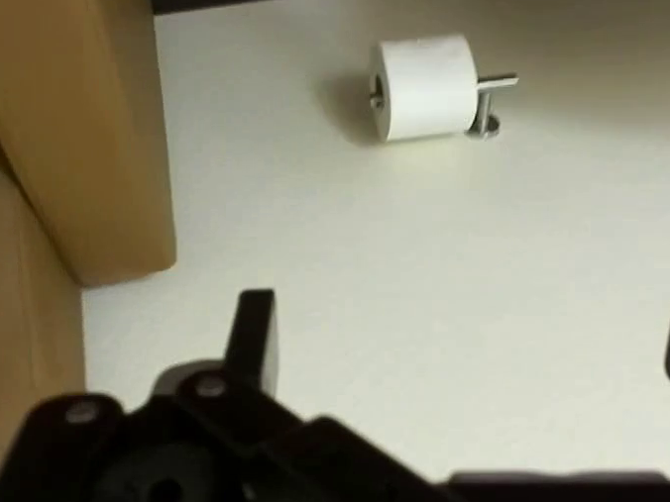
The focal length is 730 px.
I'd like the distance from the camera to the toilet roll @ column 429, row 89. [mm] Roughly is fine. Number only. 818
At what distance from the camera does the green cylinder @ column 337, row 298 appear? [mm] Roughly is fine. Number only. No green cylinder in view
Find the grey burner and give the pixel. Not visible
